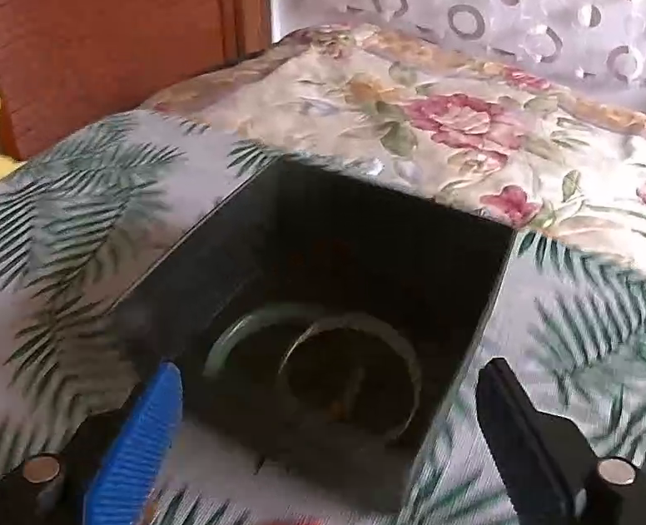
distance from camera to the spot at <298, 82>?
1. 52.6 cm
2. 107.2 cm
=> 2.
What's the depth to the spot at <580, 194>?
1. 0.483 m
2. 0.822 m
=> 2.
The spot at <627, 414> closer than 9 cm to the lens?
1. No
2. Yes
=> 1.
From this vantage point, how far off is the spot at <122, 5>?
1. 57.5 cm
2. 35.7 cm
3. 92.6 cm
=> 3.
